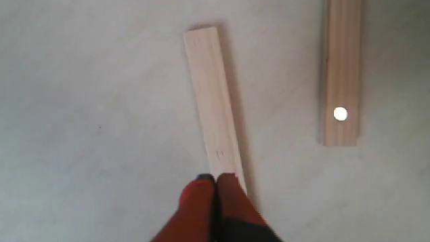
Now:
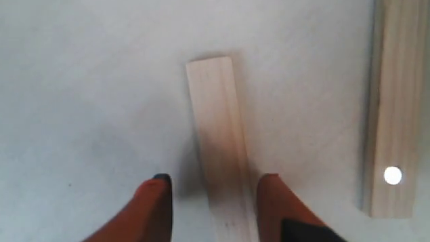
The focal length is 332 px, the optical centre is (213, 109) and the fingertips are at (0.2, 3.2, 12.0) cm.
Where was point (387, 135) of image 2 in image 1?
[335, 83]
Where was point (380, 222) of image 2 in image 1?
[332, 150]
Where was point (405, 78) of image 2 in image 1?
[346, 41]
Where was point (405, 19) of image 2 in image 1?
out of view
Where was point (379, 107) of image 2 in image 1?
[328, 63]
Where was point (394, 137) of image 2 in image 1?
[340, 84]
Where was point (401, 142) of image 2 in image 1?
[345, 88]
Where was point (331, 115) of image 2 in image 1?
[293, 70]
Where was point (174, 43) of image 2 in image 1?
[174, 17]
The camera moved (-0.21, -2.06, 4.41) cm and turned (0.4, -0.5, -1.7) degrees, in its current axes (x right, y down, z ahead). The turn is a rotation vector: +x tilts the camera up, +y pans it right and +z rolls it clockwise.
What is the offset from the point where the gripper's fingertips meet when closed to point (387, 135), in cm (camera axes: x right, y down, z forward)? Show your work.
In image 1: (335, 83)
Lens distortion: small
Corrected for the turn = (335, 83) rotated by (-0.4, 0.5, 1.7) degrees = (339, 89)
Parallax in x = 339 - 387 = -48 px
Pixels from centre = 339 - 213 = 126 px
Depth = (focal length * move right - pixels from centre * move ahead) / parallax = (332 * (-0.21) - 126 * 4.41) / (-48) = (-69.72 - 555.66) / (-48) = -625.38 / (-48) = 13.0 cm
Right of the camera = (x - centre x) * depth / focal length = (387 - 213) * 13.0 / 332 = 6.8 cm
Down from the camera = (y - centre y) * depth / focal length = (135 - 109) * 13.0 / 332 = 1.0 cm
From the fingertips = (right, down, depth) - fingertips = (6.8, 1.0, 13.0) - (0.2, 3.2, 12.0) = (6.6, -2.2, 1.0) cm
Between the fingers? no
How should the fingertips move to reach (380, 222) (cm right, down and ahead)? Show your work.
In image 1: (332, 150)
Lens distortion: small
Corrected for the turn = (332, 150) rotated by (-0.4, 0.5, 1.7) degrees = (334, 156)
Parallax in y = 156 - 222 = -66 px
Pixels from centre = 156 - 109 = 47 px
Depth = (focal length * move down - pixels from centre * move ahead) / parallax = (332 * (-2.06) - 47 * 4.41) / (-66) = (-683.92 - 207.27) / (-66) = -891.19 / (-66) = 13.5 cm
Right of the camera = (x - centre x) * depth / focal length = (380 - 213) * 13.5 / 332 = 6.8 cm
Down from the camera = (y - centre y) * depth / focal length = (222 - 109) * 13.5 / 332 = 4.6 cm
From the fingertips = (right, down, depth) - fingertips = (6.8, 4.6, 13.5) - (0.2, 3.2, 12.0) = (6.6, 1.4, 1.5) cm
Between the fingers? no
